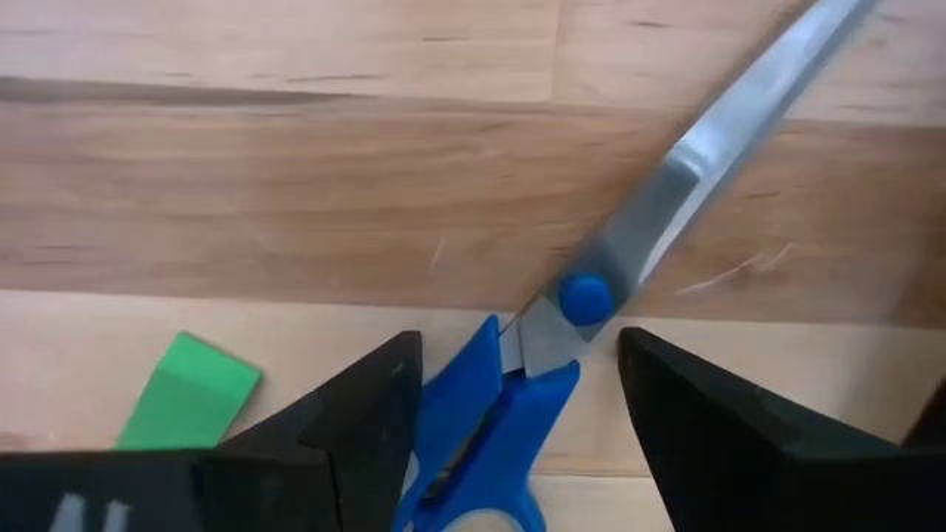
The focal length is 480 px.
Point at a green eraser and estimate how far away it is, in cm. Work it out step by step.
Location: (201, 383)
Edge pixels: (146, 387), (226, 429)
Apparent size = sqrt((226 - 146)^2 + (429 - 387)^2) = 90 px
True size ≈ 2.2 cm
Depth = focal length * true size / apparent size = 480 * 2.2 / 90 = 11.7 cm
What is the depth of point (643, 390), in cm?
9.2
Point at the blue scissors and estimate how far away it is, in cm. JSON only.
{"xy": [494, 399], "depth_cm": 11.1}
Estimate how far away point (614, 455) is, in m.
0.129
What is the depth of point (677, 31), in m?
0.080
